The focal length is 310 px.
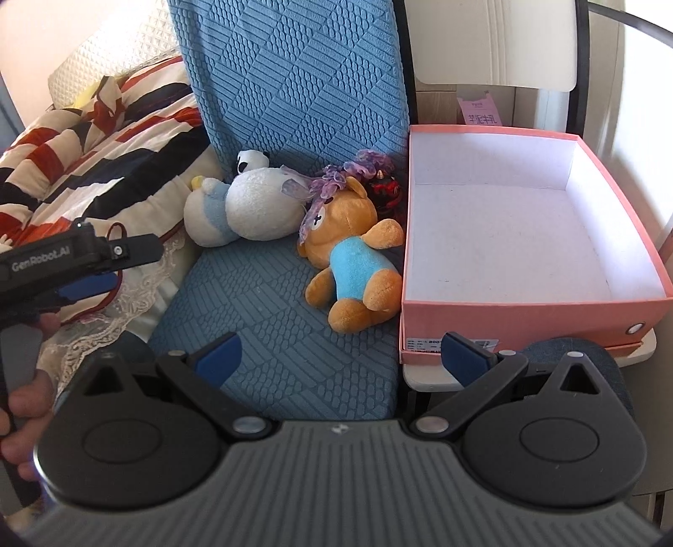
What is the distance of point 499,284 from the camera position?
354mm

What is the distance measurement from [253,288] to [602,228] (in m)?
0.524

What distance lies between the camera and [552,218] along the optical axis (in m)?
0.409

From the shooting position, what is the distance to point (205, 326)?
405 millimetres

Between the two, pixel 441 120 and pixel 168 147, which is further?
pixel 441 120

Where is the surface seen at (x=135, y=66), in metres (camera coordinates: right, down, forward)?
(-0.916, -0.873, 0.946)

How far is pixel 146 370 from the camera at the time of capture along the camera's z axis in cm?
7.5

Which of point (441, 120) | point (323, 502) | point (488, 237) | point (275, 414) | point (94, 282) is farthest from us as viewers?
point (441, 120)

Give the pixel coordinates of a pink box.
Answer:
[525,302]

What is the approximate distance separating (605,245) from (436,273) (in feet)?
0.872

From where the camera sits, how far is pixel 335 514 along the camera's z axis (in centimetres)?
3.5

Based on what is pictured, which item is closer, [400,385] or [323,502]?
[323,502]

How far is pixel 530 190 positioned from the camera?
45.3 centimetres

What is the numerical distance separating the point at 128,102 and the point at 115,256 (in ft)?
3.339

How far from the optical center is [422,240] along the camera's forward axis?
16.58 inches

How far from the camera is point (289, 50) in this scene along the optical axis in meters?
0.380

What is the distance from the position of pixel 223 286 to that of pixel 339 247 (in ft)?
0.679

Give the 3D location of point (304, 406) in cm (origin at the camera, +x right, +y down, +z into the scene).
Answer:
(-4.0, 15.4, 30.7)
